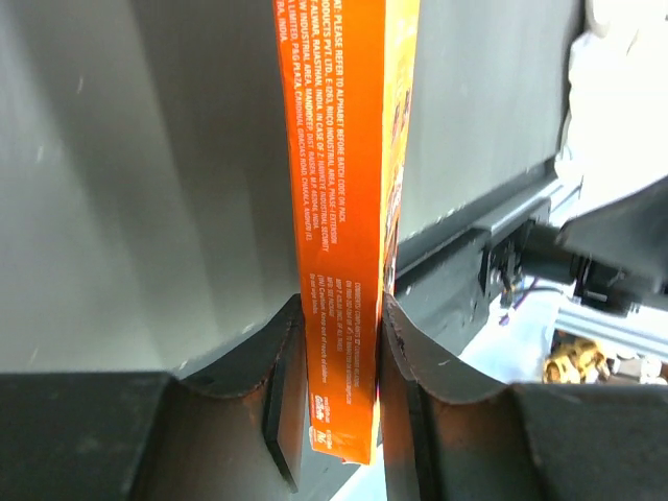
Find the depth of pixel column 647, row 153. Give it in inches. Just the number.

23.6

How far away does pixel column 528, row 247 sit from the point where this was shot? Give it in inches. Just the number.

17.3

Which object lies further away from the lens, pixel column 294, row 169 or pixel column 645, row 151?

pixel column 645, row 151

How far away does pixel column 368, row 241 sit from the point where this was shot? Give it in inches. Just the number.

3.9

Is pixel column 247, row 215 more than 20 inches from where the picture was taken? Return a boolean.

false

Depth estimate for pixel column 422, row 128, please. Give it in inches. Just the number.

10.4

